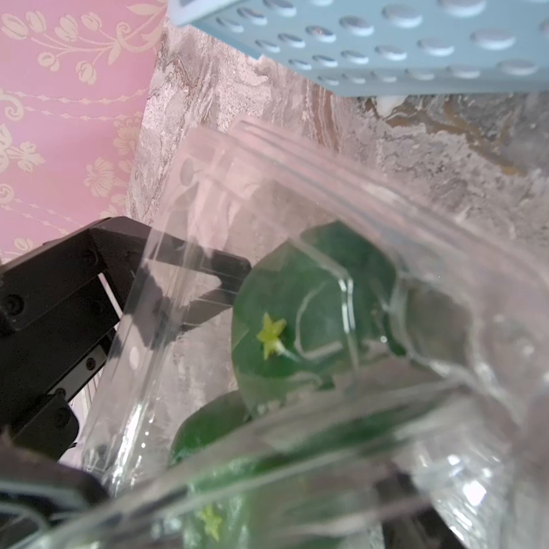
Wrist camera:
Q1. Is the gripper going to be short of the light-blue basket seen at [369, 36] even after moving 10 centimeters in the direction it points?
A1. No

Q2. Compute the x-y correction (end-effector frame, no approach) needed to point the gripper at the light-blue basket. Measure in centimeters. Just the number. Positive means right and down.
A2. (2.5, -10.2)

